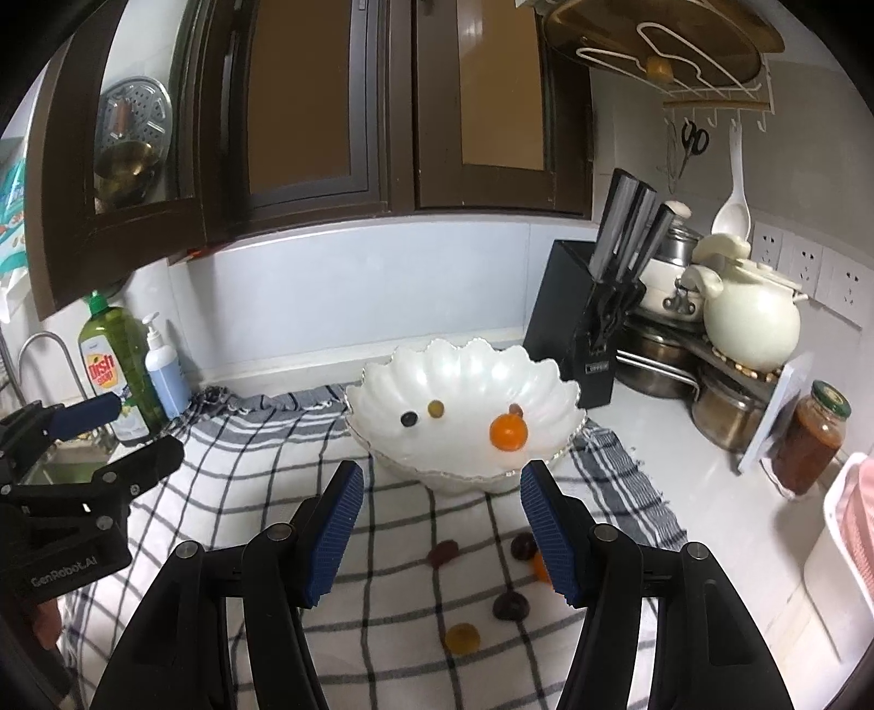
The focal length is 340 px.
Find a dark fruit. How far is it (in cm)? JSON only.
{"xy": [511, 605], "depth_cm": 21.2}
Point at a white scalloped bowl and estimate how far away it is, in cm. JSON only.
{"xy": [377, 394], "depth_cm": 44.2}
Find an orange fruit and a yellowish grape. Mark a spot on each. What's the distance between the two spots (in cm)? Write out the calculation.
Orange fruit: at (508, 430), depth ≈ 37.6 cm
Yellowish grape: at (462, 638), depth ≈ 19.1 cm
Gap across the image ≈ 14.3 cm
Depth gap = 37.6 - 19.1 = 18.5 cm
Distance = √(gap across the image² + depth gap²) = √(14.3² + 18.5²) = 23.4 cm
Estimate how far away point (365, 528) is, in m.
0.303
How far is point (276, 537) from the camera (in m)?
0.071
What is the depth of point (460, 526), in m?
0.306
